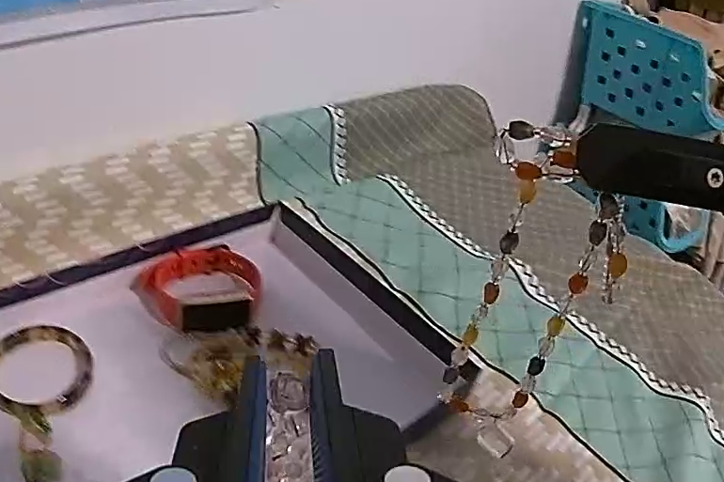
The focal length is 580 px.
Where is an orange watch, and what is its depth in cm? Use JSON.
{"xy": [184, 311], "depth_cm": 32.0}
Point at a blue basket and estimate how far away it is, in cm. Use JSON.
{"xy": [644, 73], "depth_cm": 73.0}
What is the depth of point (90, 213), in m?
0.402
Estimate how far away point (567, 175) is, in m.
0.149
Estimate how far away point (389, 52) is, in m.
0.556
